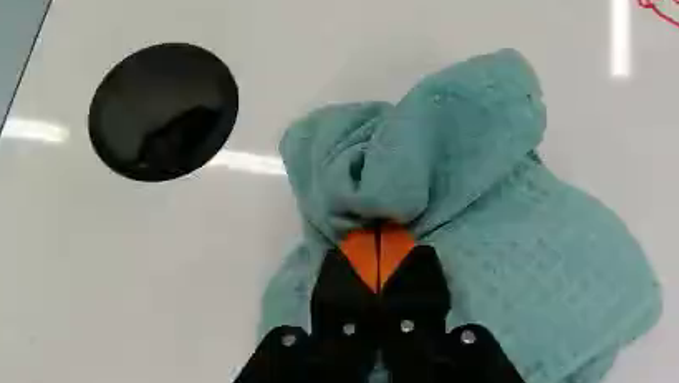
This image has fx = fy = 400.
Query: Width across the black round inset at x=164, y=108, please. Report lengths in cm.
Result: I'd put it at 9.0 cm.
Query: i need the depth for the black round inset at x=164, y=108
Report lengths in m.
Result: Depth: 0.236 m.
